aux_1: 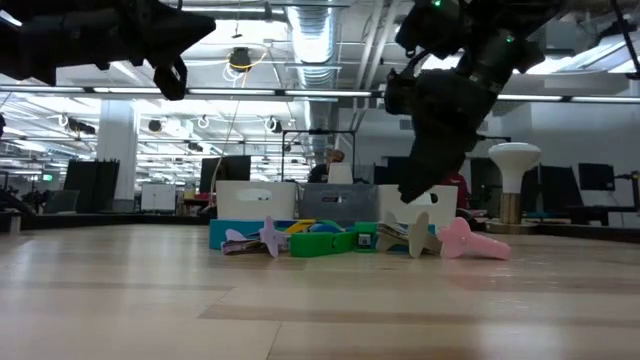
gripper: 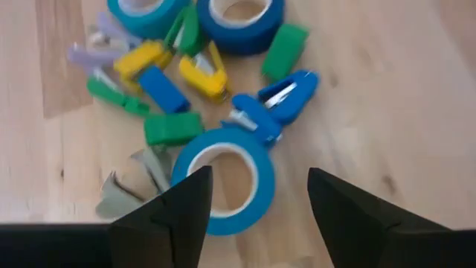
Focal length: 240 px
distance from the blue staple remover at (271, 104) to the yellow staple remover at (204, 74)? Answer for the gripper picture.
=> ~5.0 cm
